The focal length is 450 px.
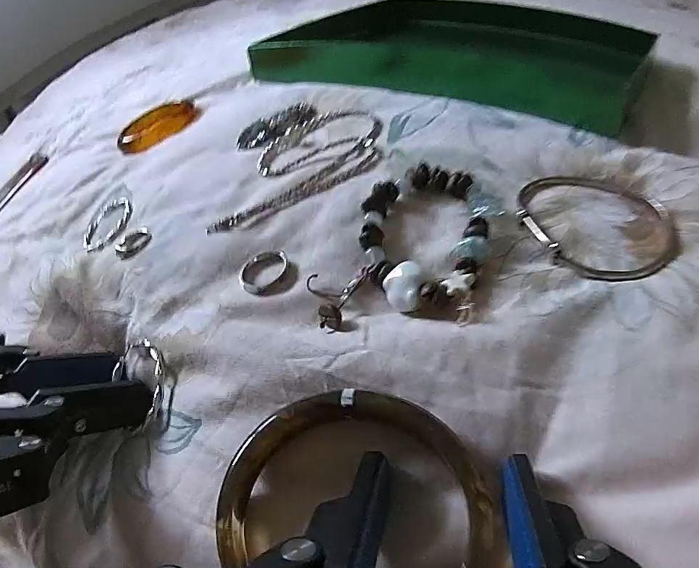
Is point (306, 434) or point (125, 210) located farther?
point (125, 210)

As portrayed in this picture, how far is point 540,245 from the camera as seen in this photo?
15.7 centimetres

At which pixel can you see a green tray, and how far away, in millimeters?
(507,74), 228 millimeters

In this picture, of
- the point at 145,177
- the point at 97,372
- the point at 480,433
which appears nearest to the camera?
the point at 480,433

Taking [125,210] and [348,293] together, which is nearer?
[348,293]

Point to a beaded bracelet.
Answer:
(428, 240)

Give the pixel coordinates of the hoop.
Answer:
(157,362)

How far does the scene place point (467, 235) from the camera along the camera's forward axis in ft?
0.52

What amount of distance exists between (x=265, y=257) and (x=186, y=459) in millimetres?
85

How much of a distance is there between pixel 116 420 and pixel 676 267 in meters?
0.21

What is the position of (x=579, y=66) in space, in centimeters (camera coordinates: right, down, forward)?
(17.4, -18.6, 29.9)

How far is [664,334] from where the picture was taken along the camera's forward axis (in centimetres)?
11.7

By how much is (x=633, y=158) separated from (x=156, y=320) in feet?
0.78

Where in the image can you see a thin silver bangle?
(602, 225)

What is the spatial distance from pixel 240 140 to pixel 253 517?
23.0 cm

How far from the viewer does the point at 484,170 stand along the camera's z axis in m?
0.20

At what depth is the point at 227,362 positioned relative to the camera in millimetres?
147

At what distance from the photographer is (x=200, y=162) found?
265 millimetres

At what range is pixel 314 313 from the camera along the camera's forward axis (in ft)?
0.51

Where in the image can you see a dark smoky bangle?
(356, 428)

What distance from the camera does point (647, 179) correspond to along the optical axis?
0.18 m

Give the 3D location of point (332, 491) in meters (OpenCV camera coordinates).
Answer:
(-0.006, 0.055, 0.112)
